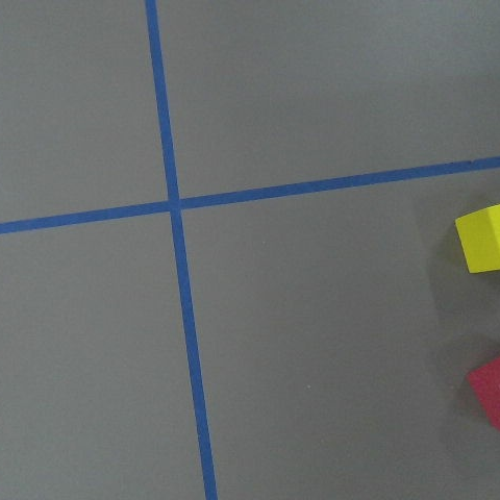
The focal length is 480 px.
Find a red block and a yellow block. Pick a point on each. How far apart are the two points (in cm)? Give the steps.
Red block: pixel (499, 392), depth ≈ 39.0 cm
Yellow block: pixel (489, 238), depth ≈ 39.7 cm
Offset across the image ≈ 12.5 cm
Depth offset = 39.7 − 39.0 = 0.7 cm
Total distance = √(offset across the image² + depth offset²) = √(12.5² + 0.7²) = 12.5 cm
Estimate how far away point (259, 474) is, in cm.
42.1
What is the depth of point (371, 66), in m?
0.466
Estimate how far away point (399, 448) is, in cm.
42.0
